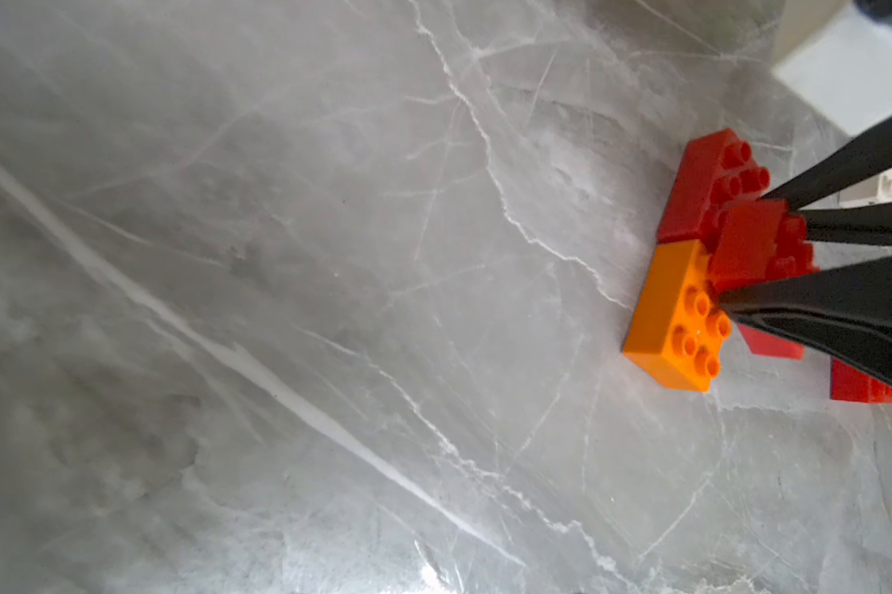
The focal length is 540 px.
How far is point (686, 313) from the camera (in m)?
0.205
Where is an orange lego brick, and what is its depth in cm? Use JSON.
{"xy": [678, 329], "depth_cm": 20.3}
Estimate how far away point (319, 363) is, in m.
0.150
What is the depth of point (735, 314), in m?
0.205
